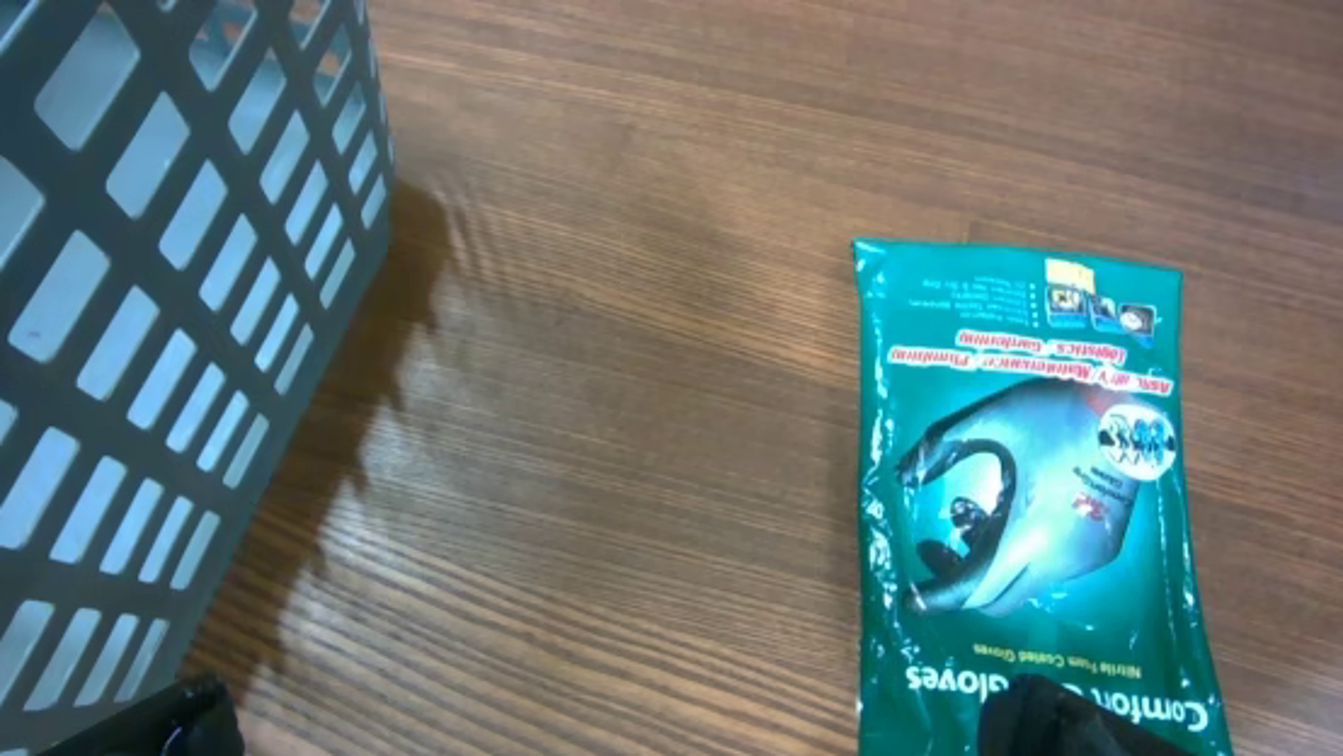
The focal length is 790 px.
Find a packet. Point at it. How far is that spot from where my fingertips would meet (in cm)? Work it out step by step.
Where the fingertips would meet: at (613, 718), depth ≈ 9.5 cm
Packet: at (1021, 500), depth ≈ 30.2 cm
Forward = object depth - fingertip depth = 30.2 - 9.5 = 20.7 cm
Right of the fingertips ≈ 15.5 cm
Down from the fingertips ≈ -1.0 cm
Distance = sqrt(forward^2 + right^2 + down^2) = sqrt(20.7^2 + 15.5^2 + (-1.0)^2) = 25.9 cm
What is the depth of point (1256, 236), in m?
0.363
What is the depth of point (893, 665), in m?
0.286
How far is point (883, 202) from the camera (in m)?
0.368
